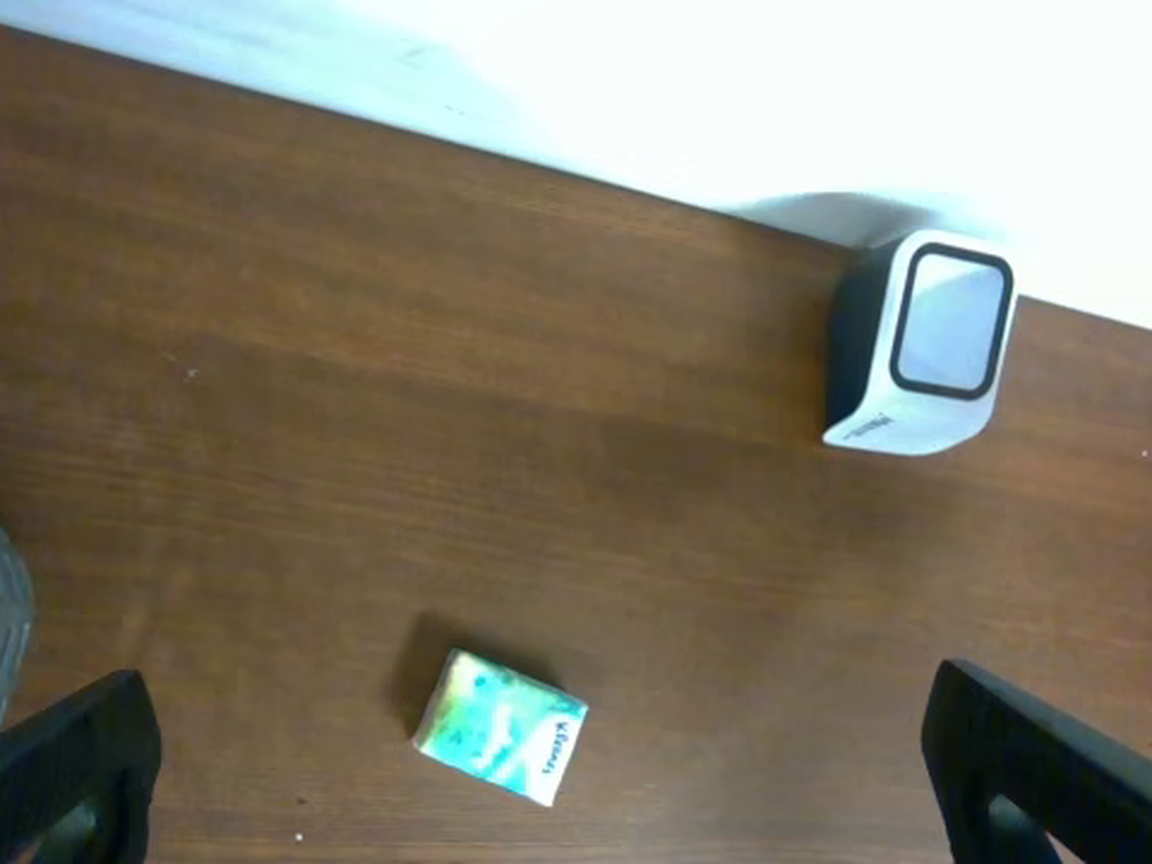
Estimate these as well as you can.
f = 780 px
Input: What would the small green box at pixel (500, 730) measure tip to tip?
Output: Around 0.076 metres, longest side.
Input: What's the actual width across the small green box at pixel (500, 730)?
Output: My estimate is 0.053 metres.
